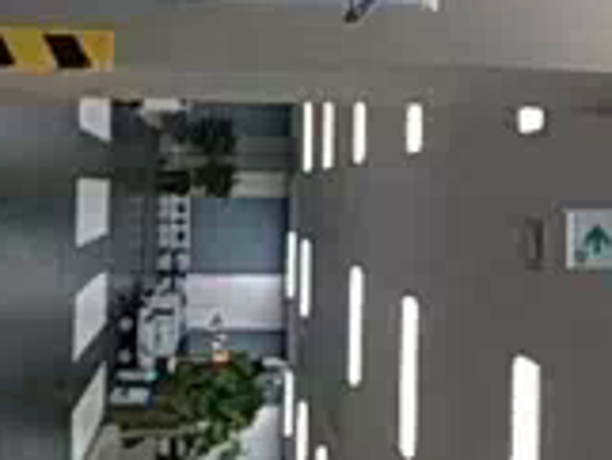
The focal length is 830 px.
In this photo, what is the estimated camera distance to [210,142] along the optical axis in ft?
33.653

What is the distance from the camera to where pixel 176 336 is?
386.10 inches

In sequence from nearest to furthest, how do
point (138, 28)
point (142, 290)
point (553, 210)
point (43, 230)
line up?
point (138, 28), point (553, 210), point (43, 230), point (142, 290)

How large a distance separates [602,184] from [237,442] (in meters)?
6.543

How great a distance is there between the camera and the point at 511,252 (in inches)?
178.65

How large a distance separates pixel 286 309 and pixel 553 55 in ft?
27.765

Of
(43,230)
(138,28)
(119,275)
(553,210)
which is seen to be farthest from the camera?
(119,275)

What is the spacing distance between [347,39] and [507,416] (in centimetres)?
302.2

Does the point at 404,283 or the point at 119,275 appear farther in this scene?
the point at 119,275

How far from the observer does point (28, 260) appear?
189.21 inches

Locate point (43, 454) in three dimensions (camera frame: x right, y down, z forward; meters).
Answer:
(-1.703, 1.449, 5.372)

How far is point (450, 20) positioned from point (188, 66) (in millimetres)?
694

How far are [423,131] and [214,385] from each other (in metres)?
4.216

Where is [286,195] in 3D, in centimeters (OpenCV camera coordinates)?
(-24.7, -44.3, 1041.3)

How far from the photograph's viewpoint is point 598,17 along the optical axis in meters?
2.175

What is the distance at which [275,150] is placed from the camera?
1036.9cm

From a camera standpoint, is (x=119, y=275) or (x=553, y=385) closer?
(x=553, y=385)

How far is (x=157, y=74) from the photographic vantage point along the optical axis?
7.160ft

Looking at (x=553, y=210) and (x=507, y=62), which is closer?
(x=507, y=62)

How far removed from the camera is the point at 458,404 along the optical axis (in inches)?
215.14

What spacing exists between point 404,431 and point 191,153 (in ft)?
16.245

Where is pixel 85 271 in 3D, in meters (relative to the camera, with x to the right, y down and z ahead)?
(-1.865, 0.347, 6.938)

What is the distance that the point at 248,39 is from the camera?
2.086 m
